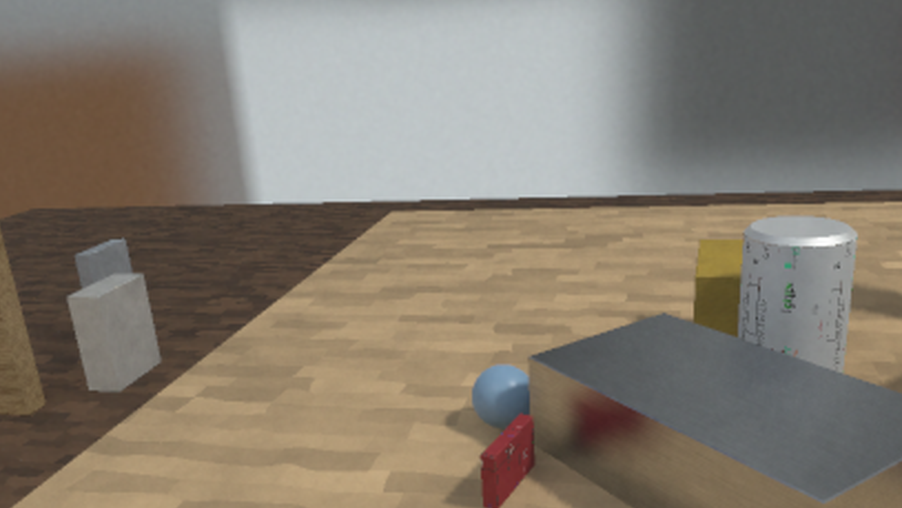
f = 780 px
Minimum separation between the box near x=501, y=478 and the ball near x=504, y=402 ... 3.0 cm
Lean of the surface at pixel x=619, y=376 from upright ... 90°
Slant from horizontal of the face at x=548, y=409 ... 90°
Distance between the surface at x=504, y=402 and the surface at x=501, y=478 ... 7.5 cm
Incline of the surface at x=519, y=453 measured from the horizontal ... 90°
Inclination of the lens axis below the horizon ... 15°
